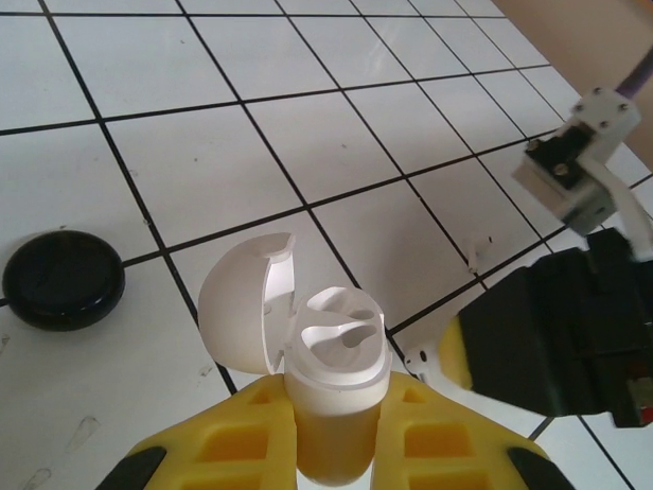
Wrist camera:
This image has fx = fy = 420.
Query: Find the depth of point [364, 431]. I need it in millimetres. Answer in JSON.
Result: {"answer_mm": 77}
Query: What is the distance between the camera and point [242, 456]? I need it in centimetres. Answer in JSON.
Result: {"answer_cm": 6.9}
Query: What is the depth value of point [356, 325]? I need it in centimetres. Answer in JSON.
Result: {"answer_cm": 8.6}
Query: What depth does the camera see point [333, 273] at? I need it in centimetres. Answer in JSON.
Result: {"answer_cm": 26.8}
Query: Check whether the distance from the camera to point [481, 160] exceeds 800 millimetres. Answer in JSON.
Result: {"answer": false}
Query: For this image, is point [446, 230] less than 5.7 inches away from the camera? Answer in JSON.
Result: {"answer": false}
